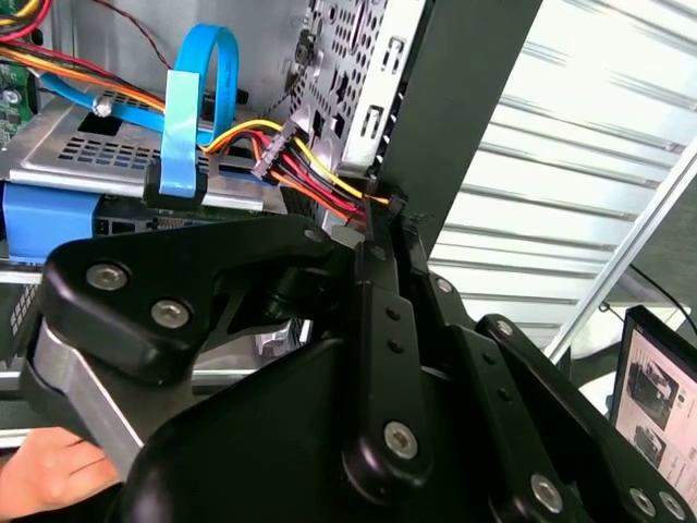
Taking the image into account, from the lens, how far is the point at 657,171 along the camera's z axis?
0.43 m

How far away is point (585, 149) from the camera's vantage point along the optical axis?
1.292ft

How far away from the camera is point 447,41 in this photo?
135mm

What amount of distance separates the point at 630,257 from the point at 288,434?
1.814 feet

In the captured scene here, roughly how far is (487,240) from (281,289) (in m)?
0.36

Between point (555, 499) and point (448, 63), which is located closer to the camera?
point (555, 499)

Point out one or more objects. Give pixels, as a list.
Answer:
- cables [317,186]

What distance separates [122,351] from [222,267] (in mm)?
26

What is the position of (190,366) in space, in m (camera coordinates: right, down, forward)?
(-0.026, 0.018, 0.072)

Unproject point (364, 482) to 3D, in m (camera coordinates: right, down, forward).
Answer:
(0.002, 0.032, 0.061)

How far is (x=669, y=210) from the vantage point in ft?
1.54

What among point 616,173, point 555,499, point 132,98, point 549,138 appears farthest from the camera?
point 616,173

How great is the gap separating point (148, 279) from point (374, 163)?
103 millimetres

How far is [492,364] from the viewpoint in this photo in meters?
0.09

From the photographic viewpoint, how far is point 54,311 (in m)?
0.07

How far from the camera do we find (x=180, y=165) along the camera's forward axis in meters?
0.10

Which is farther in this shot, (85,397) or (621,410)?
(621,410)

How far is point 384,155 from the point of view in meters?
0.15
